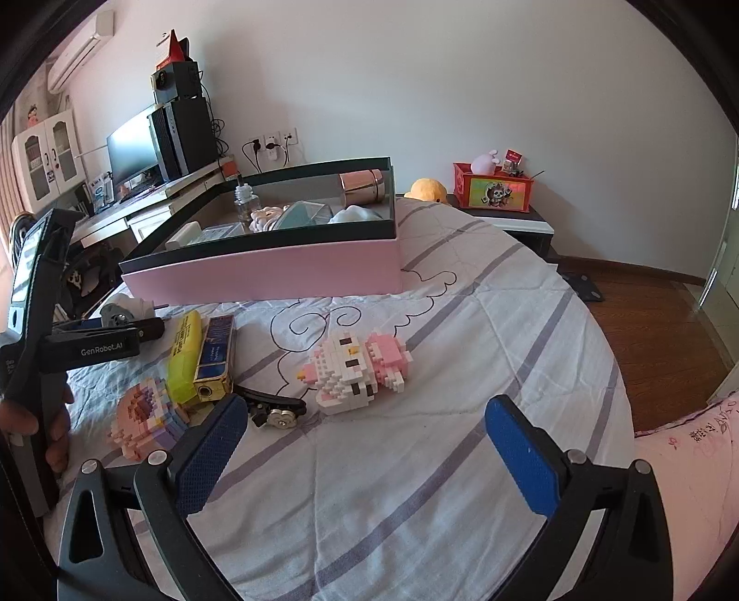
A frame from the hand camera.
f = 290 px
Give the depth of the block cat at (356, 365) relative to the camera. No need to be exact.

About 13cm.

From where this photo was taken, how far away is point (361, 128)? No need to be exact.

I'd say 107cm.

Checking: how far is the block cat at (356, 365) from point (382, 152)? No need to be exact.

About 127cm apart.

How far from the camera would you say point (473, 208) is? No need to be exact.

Point (473, 208) sits about 106cm away.

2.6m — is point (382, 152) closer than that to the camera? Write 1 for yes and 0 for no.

1

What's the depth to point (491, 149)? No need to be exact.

Its depth is about 106cm.

